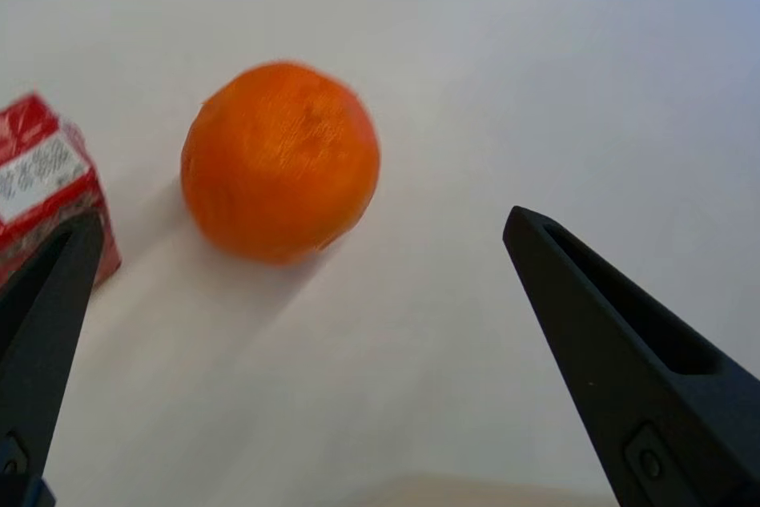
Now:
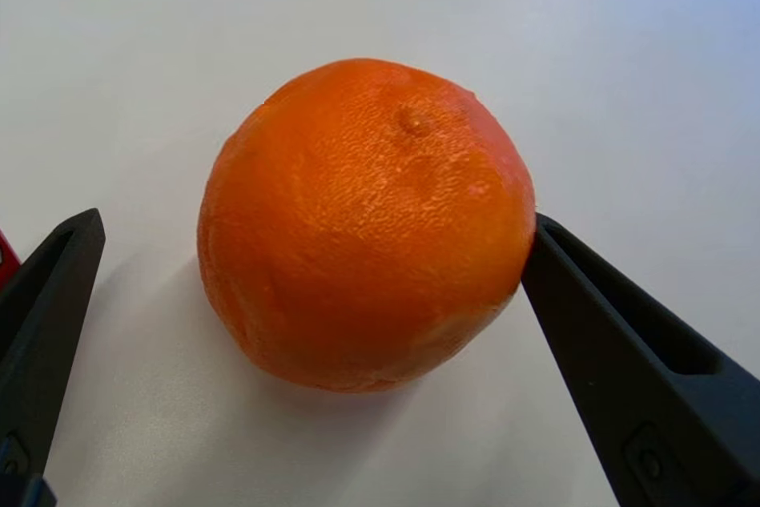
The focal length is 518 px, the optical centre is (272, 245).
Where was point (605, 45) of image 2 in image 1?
[494, 29]
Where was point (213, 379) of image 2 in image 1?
[178, 255]
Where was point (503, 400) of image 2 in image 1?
[365, 280]
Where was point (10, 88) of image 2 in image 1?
[35, 43]
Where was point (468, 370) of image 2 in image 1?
[345, 260]
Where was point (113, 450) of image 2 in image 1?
[114, 293]
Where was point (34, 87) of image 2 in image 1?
[54, 43]
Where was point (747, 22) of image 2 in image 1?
[612, 16]
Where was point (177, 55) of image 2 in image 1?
[160, 22]
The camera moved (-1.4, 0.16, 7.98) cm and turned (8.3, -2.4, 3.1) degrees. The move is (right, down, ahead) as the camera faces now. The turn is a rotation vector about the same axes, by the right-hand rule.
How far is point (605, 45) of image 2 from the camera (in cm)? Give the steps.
Match in image 1: (494, 29)
Lens distortion: small
Without the rotation = (494, 29) rotated by (-8.3, 2.4, -3.1) degrees = (499, 98)
Shift in x = 499 - 605 = -106 px
Pixels from centre = 499 - 272 = 227 px
Depth = (focal length * move right - pixels from centre * move ahead) / shift = (518 * (-1.4) - 227 * 7.98) / (-106) = (-725.2 - 1811.46) / (-106) = -2536.66 / (-106) = 23.9 cm
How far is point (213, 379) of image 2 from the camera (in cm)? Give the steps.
Match in image 1: (178, 255)
Lens distortion: small
Without the rotation = (178, 255) rotated by (-8.3, 2.4, -3.1) degrees = (202, 335)
Shift in y = 335 - 379 = -44 px
Pixels from centre = 335 - 245 = 90 px
Depth = (focal length * move down - pixels from centre * move ahead) / shift = (518 * 0.16 - 90 * 7.98) / (-44) = (82.88 - 718.2) / (-44) = -635.32 / (-44) = 14.4 cm
